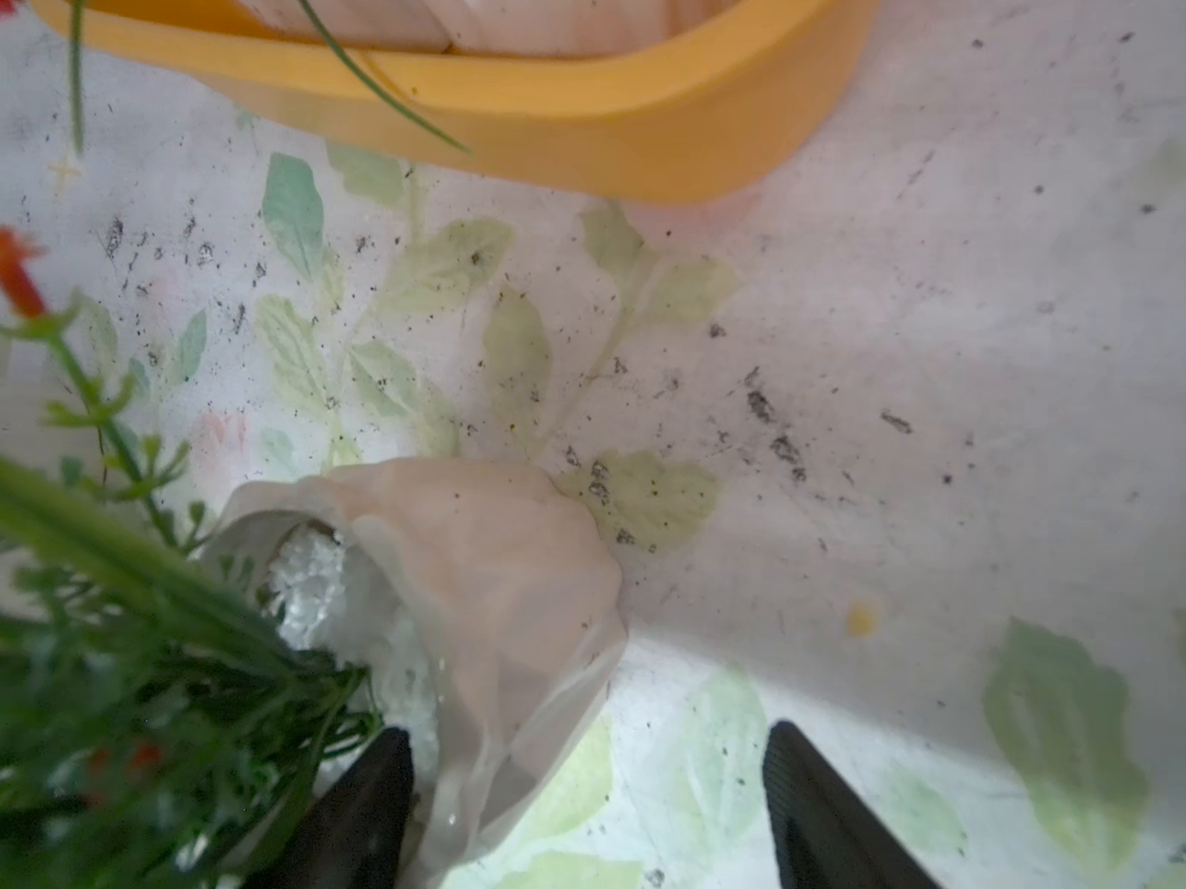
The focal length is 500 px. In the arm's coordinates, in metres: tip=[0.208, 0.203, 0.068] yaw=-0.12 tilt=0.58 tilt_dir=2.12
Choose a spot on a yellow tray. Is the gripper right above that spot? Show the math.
Yellow tray: pixel (667, 123)
Spot straight below the gripper: (659, 642)
Gap right in the image ≈ 0.012 m
Gap up in the image ≈ 0.113 m
Image right, in the arm's axes = (cos(yaw), sin(yaw)) = (cos(-0.12), sin(-0.12)) = (0.993, -0.120)
Image up, in the arm's axes = (-sin(yaw), cos(yaw)) = (0.120, 0.993)
Move = gap right × image right + gap up × image up = 0.012 × (0.993, -0.120) + 0.113 × (0.120, 0.993) = (0.025, 0.111) m
Goal = tip + move = (0.208, 0.203) + (0.025, 0.111) = (0.233, 0.314) m
Length of the move = √(0.025² + 0.111²) = 0.114 m
Lined up (within 0.02 m)? 0.114 ≥ 0.02, so no
